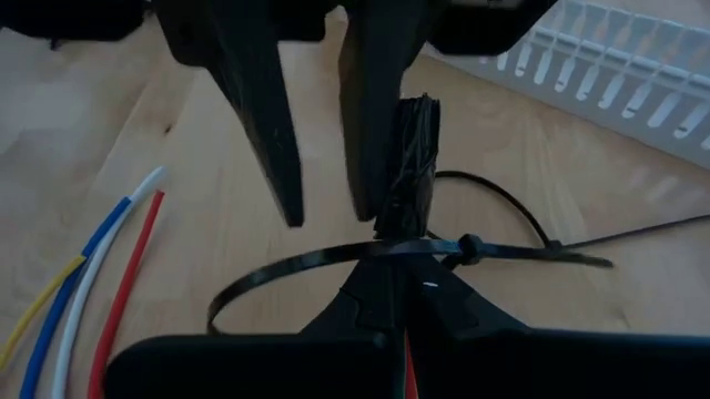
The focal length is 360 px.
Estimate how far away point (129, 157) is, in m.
0.255
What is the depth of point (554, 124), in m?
0.239
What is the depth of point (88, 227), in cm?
22.3
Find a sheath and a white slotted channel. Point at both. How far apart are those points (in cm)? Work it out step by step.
Sheath: at (409, 156), depth ≈ 10.3 cm
White slotted channel: at (621, 69), depth ≈ 20.6 cm
Offset across the image ≈ 15.1 cm
Depth offset = 20.6 − 10.3 = 10.3 cm
Distance = √(offset across the image² + depth offset²) = √(15.1² + 10.3²) = 18.3 cm
